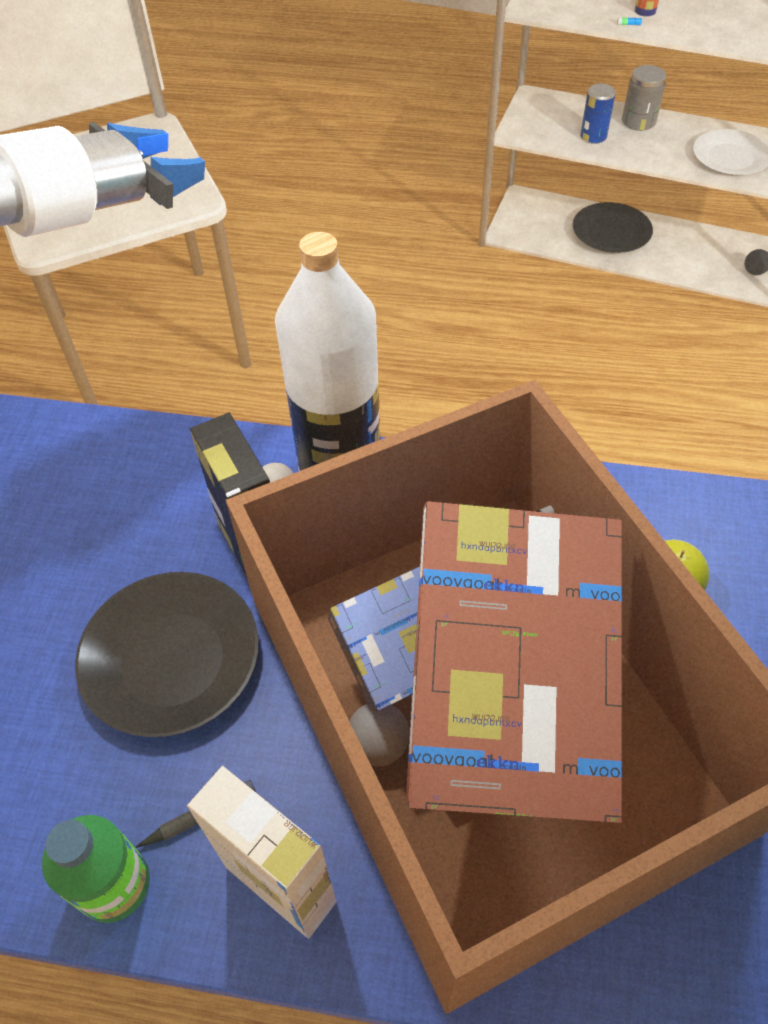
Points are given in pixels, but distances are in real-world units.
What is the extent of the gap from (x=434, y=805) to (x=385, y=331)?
70.99 inches

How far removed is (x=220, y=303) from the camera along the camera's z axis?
2.401m

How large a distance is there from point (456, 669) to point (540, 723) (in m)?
0.073

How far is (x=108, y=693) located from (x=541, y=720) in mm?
400

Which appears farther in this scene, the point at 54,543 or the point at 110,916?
the point at 54,543

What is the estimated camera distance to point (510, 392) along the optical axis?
0.823m

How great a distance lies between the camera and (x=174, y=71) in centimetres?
306.3

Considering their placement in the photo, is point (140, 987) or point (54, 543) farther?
point (140, 987)

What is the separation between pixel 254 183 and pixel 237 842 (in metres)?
2.424

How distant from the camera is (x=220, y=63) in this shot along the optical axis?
3086 millimetres

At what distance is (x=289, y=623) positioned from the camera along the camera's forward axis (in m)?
0.693

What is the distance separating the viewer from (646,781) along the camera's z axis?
0.785 m

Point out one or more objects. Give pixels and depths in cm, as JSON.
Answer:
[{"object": "ball", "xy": [381, 733], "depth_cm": 76.1}, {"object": "plate", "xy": [166, 654], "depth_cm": 86.4}]

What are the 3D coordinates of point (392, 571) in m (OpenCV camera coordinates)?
(0.009, 0.059, 0.913)

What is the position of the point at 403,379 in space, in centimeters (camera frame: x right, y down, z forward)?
(4.8, -32.4, 223.0)

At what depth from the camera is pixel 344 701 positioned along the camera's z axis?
834 mm

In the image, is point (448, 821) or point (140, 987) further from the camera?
point (140, 987)

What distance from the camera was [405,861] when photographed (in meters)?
0.591
